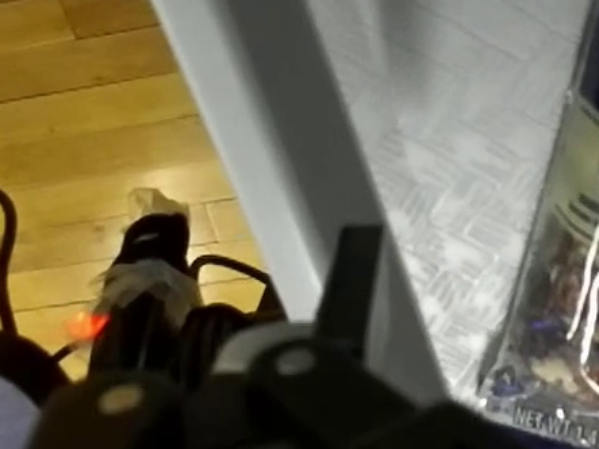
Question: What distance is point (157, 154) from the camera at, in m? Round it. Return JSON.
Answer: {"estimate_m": 1.27}

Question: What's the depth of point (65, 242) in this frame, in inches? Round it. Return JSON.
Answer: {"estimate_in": 54}

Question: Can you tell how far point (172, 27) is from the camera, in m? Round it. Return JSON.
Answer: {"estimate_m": 0.17}

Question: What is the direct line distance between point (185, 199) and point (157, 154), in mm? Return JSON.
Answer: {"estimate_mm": 69}

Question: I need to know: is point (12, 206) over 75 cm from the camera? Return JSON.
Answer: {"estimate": true}

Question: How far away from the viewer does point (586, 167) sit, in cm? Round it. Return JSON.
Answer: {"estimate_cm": 17}

